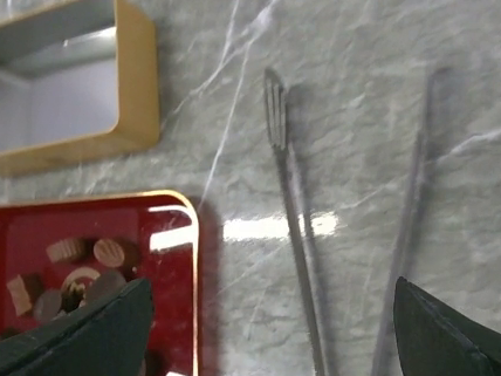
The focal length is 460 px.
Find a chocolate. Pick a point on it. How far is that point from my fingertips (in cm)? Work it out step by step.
Where the fingertips would meet: pixel (269, 291), depth ≈ 14.9 cm
Chocolate: pixel (23, 288), depth ≈ 39.4 cm
Forward = object depth - fingertip depth = 39.4 - 14.9 = 24.5 cm
Right of the fingertips ≈ -22.1 cm
Down from the fingertips ≈ 2.9 cm
Total distance = √(forward² + right² + down²) = √(24.5² + (-22.1)² + 2.9²) = 33.1 cm
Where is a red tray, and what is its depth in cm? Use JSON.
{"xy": [11, 237], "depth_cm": 42.3}
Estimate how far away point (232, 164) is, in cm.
35.6
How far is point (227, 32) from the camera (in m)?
0.366
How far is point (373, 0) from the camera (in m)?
0.329
